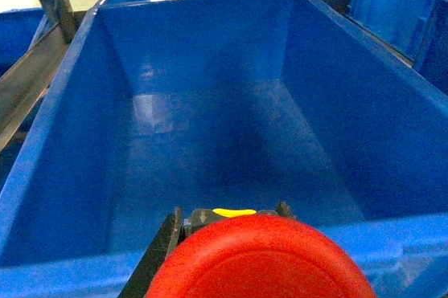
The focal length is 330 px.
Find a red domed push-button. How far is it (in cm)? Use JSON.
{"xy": [263, 278], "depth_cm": 5.8}
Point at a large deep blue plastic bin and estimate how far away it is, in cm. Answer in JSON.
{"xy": [38, 193], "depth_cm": 23.8}
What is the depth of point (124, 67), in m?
0.597
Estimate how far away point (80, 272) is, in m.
0.170
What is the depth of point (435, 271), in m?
0.230
